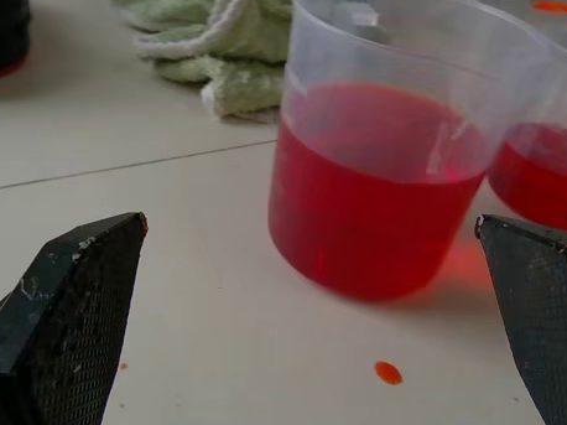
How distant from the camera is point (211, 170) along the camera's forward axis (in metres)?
0.273

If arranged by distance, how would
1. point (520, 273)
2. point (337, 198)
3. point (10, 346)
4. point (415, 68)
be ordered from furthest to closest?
point (337, 198) → point (415, 68) → point (520, 273) → point (10, 346)

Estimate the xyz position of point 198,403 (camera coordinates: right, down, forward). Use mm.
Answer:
(-28, 63, 162)

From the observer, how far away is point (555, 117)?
25.2cm

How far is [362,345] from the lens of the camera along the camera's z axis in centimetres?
19.2

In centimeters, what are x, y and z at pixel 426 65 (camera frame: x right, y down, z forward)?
(4.4, -4.6, 15.0)

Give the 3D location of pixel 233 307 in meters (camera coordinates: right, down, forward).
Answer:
(-0.020, 0.038, 0.196)

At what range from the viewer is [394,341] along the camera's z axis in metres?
0.196

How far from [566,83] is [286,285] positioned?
0.588ft

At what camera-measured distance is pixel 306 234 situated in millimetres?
200

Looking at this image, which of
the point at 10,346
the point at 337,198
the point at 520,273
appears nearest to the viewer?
the point at 10,346

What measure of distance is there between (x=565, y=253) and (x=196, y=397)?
4.99 inches

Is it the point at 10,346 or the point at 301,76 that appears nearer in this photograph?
the point at 10,346

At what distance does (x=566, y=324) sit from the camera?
0.245 ft

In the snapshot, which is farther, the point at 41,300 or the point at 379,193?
the point at 379,193

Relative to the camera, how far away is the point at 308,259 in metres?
0.206

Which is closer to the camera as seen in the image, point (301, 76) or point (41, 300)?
point (41, 300)

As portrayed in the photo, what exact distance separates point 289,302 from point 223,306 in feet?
0.089

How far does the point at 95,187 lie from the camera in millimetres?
244

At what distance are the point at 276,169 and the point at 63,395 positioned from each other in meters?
0.152

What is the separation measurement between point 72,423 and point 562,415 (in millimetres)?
73

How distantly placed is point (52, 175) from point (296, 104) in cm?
14.2

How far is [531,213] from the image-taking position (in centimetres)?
27.2
